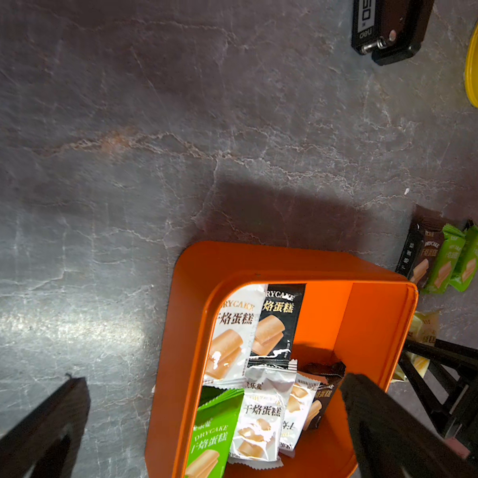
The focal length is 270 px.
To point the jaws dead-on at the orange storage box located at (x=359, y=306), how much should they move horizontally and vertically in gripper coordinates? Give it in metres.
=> The gripper should go 0.137 metres right and 0.084 metres down.
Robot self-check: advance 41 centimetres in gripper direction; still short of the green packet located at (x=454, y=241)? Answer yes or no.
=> No.
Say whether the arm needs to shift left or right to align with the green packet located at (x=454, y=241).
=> Right, no doubt.
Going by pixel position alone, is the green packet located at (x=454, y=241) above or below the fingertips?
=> In the image, the green packet located at (x=454, y=241) is above the fingertips.
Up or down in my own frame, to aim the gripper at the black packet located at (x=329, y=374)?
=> In the end effector's frame, the vertical direction toward the black packet located at (x=329, y=374) is down.
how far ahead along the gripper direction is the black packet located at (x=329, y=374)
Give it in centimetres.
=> Looks like 10.9 centimetres.
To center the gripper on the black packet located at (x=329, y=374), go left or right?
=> Easy: right.
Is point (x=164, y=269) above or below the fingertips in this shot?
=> In the shot, point (x=164, y=269) is above the fingertips.
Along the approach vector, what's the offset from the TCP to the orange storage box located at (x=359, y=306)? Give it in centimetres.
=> Approx. 14.0 centimetres.
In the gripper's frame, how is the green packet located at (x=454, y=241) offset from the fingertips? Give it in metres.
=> Using the gripper's own axes, the move from the fingertips to the green packet located at (x=454, y=241) is 0.271 metres right, 0.054 metres down and 0.208 metres forward.
